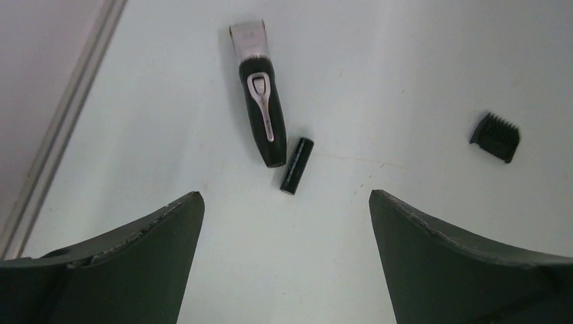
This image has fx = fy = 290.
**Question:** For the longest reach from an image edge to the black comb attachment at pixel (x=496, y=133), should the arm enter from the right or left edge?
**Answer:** Left.

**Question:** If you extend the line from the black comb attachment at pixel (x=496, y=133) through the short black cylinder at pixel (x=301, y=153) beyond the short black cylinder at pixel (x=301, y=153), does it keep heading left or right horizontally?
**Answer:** Left.

